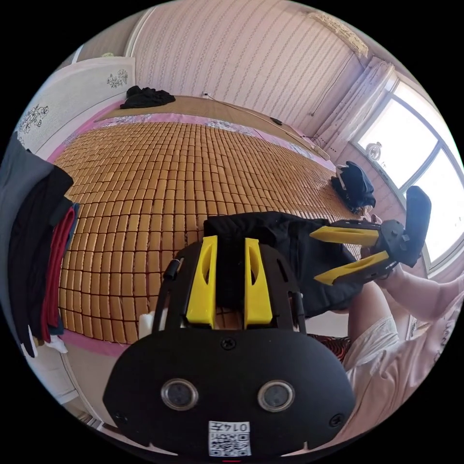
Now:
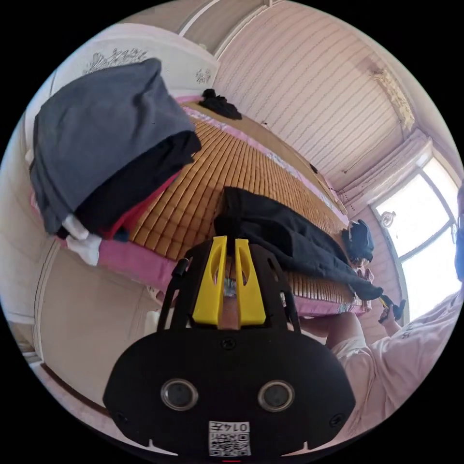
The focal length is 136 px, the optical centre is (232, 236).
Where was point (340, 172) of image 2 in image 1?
[306, 116]
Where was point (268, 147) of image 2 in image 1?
[211, 115]
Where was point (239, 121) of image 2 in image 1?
[170, 103]
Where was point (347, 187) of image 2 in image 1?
[320, 130]
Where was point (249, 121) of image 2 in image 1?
[185, 99]
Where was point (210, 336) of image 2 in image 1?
on the gripper
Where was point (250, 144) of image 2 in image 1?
[182, 121]
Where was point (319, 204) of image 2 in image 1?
[294, 158]
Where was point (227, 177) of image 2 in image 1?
[142, 181]
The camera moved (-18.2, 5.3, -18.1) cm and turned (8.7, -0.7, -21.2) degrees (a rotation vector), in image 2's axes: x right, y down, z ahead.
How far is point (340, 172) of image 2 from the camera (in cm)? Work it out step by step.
In image 1: (306, 116)
Lens distortion: too large to triangulate
Depth ≈ 201.8 cm
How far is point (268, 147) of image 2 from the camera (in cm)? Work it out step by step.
In image 1: (211, 115)
Lens distortion: too large to triangulate
Depth ≈ 116.6 cm
